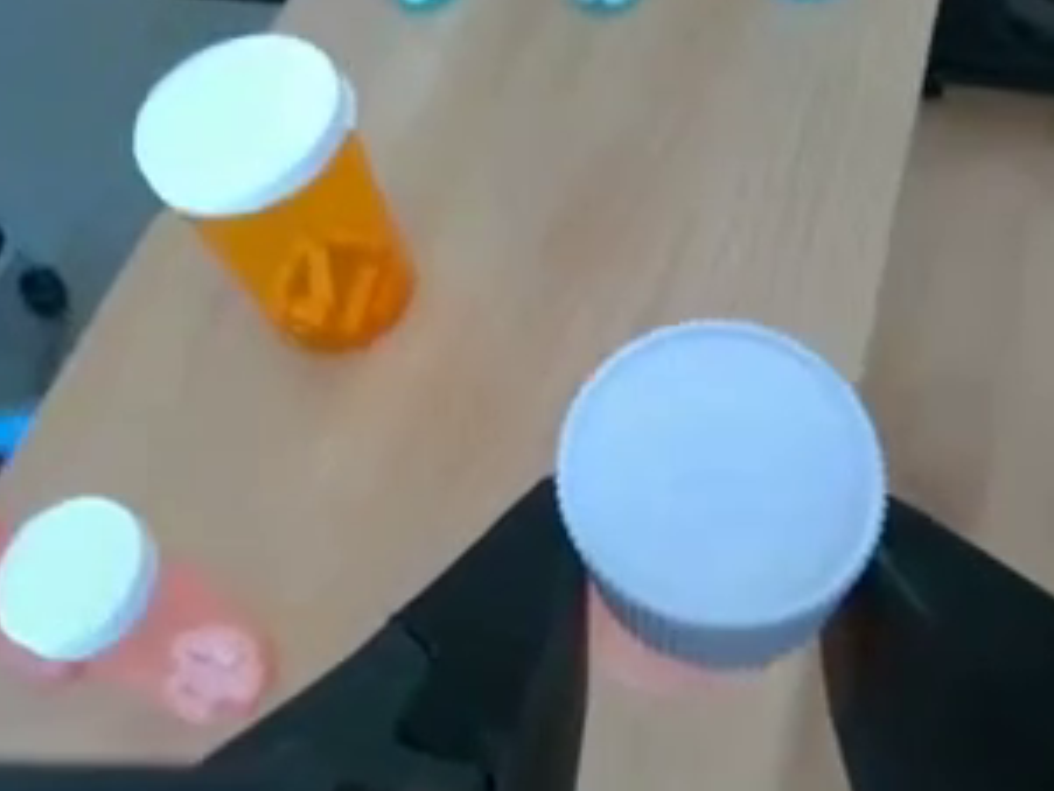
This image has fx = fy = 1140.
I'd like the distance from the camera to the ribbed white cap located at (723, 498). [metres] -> Roughly 0.085 metres.
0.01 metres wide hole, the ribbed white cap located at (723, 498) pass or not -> nope
